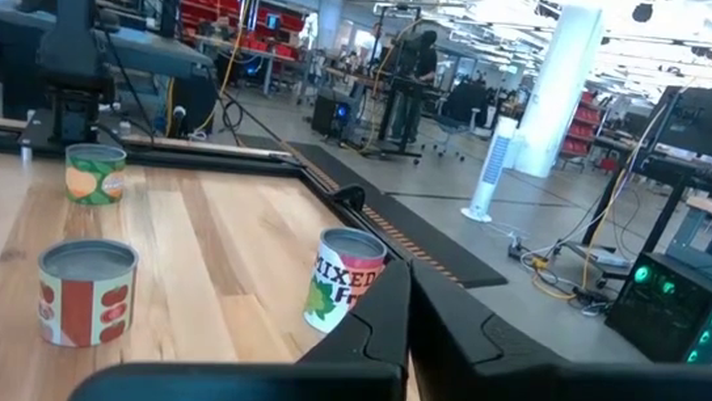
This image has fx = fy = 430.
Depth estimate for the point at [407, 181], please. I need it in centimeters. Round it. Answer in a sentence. From the lens, the point at [407, 181] is about 445 cm away.
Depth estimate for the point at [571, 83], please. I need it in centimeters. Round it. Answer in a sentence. From the lens, the point at [571, 83] is about 457 cm away.
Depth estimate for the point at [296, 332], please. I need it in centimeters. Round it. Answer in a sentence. From the lens, the point at [296, 332] is about 38 cm away.
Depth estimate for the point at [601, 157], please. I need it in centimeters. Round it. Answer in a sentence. From the lens, the point at [601, 157] is about 513 cm away.
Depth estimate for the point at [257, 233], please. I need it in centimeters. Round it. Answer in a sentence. From the lens, the point at [257, 233] is about 55 cm away.
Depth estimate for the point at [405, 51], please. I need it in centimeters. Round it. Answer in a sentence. From the lens, the point at [405, 51] is about 496 cm away.
